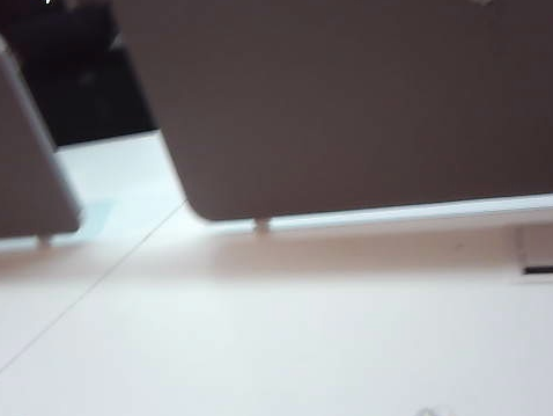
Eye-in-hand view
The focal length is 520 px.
Q1. Estimate the camera's range to the surface at [359, 414]. I need it in centimeters. Digits only.
A1. 38.4

Q2. Estimate the camera's range to the surface at [253, 257]. I need it in centimeters. Digits only.
A2. 65.9

Q3. Estimate the camera's range to the surface at [348, 272]. I need it in centimeters. Digits only.
A3. 57.1

Q4. Estimate the camera's range to the surface at [369, 172]. I need it in centimeters. Digits only.
A4. 62.8

Q5. Estimate the camera's range to the surface at [299, 253]. I need it in centimeters. Digits only.
A5. 64.2

Q6. Estimate the camera's range to the surface at [5, 414]. I need it in centimeters. Digits only.
A6. 48.9

Q7. Under 40 cm from the camera, the surface at [46, 174]?
A7. no

Q8. what's the real distance the surface at [5, 414] to the surface at [359, 414]
I need it in centimeters. Digits only.
A8. 33.4

